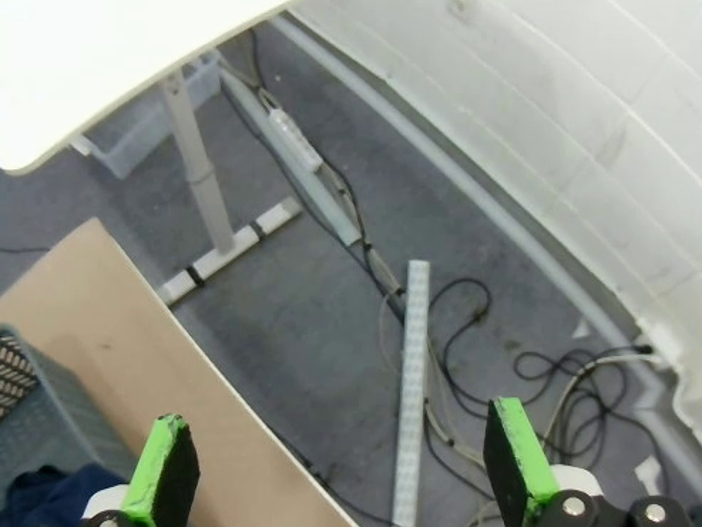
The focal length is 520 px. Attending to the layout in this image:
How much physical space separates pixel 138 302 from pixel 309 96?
4.535 feet

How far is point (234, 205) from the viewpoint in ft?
5.147

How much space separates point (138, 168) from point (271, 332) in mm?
718

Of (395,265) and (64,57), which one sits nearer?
(64,57)

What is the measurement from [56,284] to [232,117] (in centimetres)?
130.0

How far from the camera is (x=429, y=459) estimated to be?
1.310 meters

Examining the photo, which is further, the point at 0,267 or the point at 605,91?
the point at 0,267

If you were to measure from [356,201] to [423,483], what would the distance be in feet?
2.793

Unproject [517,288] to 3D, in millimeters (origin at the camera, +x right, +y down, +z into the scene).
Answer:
(502, 70, 1507)

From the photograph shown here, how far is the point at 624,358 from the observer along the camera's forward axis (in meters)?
1.418

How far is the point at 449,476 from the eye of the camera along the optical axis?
1296mm

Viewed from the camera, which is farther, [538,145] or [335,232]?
[335,232]

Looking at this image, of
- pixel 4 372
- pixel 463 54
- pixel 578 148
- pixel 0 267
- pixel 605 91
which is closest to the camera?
pixel 4 372

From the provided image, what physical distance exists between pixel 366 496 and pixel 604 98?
1155 millimetres

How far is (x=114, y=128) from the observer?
1.503 meters

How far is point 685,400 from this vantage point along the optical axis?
126.8cm

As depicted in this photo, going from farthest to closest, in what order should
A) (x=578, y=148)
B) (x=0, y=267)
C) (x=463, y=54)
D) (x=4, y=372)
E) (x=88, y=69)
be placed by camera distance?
1. (x=0, y=267)
2. (x=463, y=54)
3. (x=578, y=148)
4. (x=88, y=69)
5. (x=4, y=372)

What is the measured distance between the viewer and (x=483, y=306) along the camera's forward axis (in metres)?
1.480

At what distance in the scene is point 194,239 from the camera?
59.62 inches

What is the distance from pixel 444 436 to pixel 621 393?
586mm

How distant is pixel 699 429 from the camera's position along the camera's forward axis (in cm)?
126.0

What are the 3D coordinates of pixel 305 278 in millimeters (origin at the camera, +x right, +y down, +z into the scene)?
(-132, 42, 1491)

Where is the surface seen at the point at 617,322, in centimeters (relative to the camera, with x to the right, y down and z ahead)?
(82.4, 17.0, 144.9)
